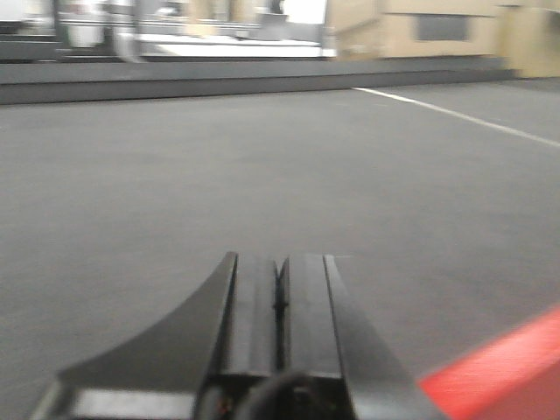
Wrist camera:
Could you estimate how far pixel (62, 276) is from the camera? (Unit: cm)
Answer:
35.6
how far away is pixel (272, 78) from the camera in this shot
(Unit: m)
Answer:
1.106
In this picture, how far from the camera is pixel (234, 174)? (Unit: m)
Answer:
0.593
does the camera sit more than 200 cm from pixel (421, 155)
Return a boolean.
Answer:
false
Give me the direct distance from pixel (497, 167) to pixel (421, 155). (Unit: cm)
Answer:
11.1
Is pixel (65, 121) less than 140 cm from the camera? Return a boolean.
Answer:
true
